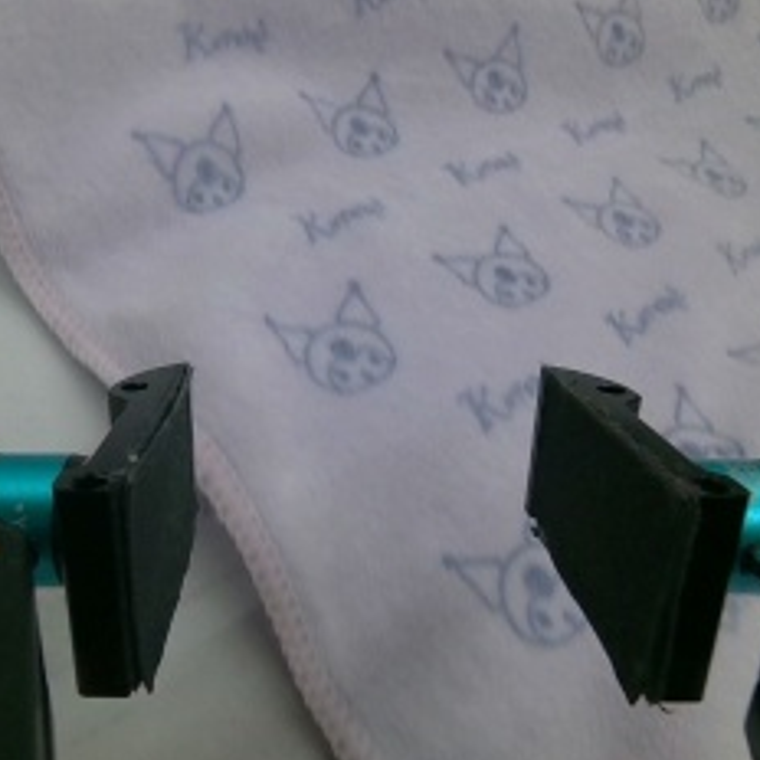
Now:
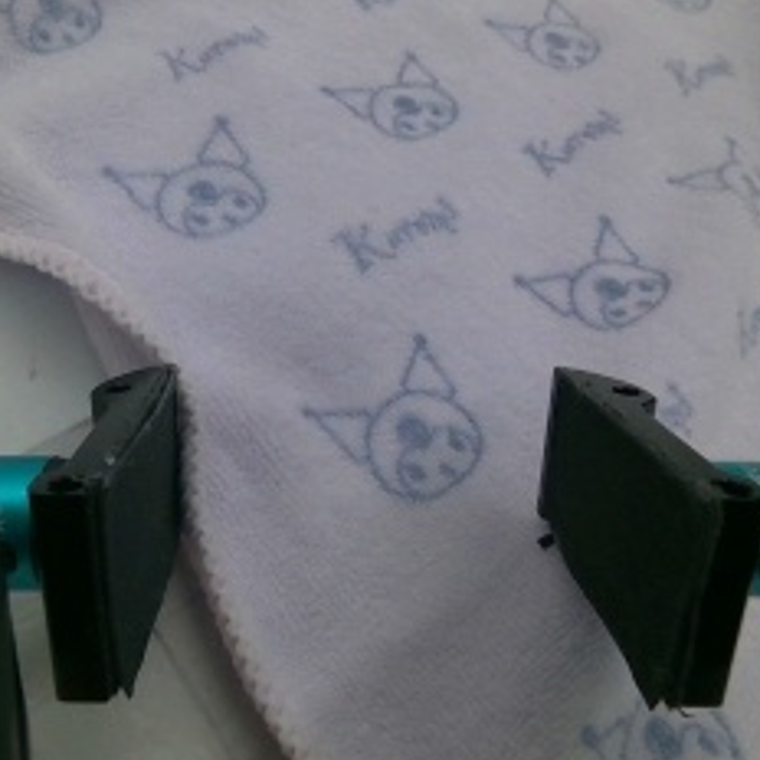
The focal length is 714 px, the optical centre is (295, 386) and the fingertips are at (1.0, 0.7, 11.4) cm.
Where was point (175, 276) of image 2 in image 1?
[327, 429]
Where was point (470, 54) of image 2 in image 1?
[553, 228]
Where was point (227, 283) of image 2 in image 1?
[372, 437]
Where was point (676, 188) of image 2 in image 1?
[736, 361]
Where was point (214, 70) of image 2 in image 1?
[343, 236]
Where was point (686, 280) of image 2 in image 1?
[755, 447]
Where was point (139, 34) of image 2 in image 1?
[277, 199]
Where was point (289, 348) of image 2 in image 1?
[431, 498]
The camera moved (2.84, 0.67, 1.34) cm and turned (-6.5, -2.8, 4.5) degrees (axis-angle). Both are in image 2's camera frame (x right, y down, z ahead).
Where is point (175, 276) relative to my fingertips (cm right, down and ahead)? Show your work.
In image 1: (327, 429)
Lens distortion: small
Without the rotation = (327, 429) rotated by (6.5, 2.8, -4.5) degrees = (362, 344)
Parallax in x = 362 - 175 = 187 px
Pixels from centre = 362 - 295 = 67 px
Depth = (focal length × move right - pixels from centre × move ahead) / parallax = (714 × 2.84 - 67 × 1.34) / 187 = (2027.76 - 89.78) / 187 = 1937.98 / 187 = 10.4 cm
Right of the camera = (x - centre x) × depth / focal length = (175 - 295) × 10.4 / 714 = -1.7 cm
Down from the camera = (y - centre y) × depth / focal length = (276 - 386) × 10.4 / 714 = -1.6 cm
Offset = (right, down, depth) - fingertips = (-1.7, -1.6, 10.4) - (1.0, 0.7, 11.4) = (-2.7, -2.3, -1.0) cm
Would the fingertips close on that exact spot? no
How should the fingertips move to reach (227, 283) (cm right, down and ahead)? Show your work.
In image 1: (372, 437)
Lens distortion: small
Without the rotation = (372, 437) rotated by (6.5, 2.8, -4.5) degrees = (408, 348)
Parallax in x = 408 - 227 = 181 px
Pixels from centre = 408 - 295 = 113 px
Depth = (focal length × move right - pixels from centre × move ahead) / parallax = (714 × 2.84 - 113 × 1.34) / 181 = (2027.76 - 151.42) / 181 = 1876.34 / 181 = 10.4 cm
Right of the camera = (x - centre x) × depth / focal length = (227 - 295) × 10.4 / 714 = -1.0 cm
Down from the camera = (y - centre y) × depth / focal length = (283 - 386) × 10.4 / 714 = -1.5 cm
Offset = (right, down, depth) - fingertips = (-1.0, -1.5, 10.4) - (1.0, 0.7, 11.4) = (-2.0, -2.2, -1.0) cm
Would the fingertips close on that exact spot? no
